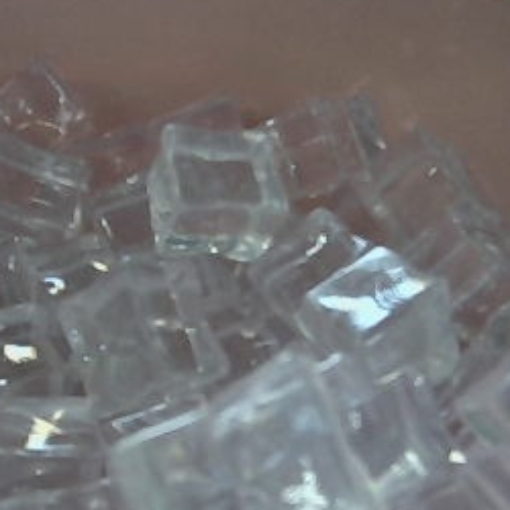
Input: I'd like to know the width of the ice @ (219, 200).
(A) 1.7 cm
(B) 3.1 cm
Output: B
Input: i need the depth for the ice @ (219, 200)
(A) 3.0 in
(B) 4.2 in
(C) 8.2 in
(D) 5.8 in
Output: C
